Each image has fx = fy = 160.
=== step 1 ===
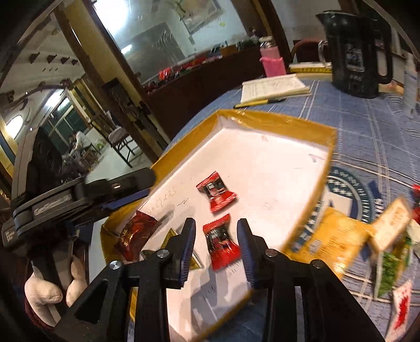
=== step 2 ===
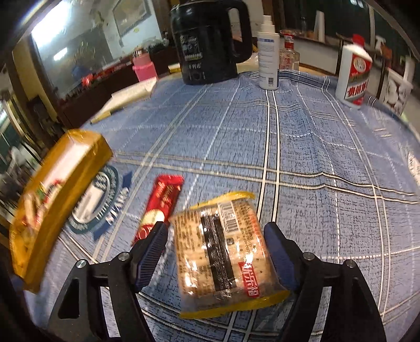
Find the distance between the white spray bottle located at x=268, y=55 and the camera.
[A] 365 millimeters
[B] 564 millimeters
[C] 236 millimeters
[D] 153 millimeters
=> C
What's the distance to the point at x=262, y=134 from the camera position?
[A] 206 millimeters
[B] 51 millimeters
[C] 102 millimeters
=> A
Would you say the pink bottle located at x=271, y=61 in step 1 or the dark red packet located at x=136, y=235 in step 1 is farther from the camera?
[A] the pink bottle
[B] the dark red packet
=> A
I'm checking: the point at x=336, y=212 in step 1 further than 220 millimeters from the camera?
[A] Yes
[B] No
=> B
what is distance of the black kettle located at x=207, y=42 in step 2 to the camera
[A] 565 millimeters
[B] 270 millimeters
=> B
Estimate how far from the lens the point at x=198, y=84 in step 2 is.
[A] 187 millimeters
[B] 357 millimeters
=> B
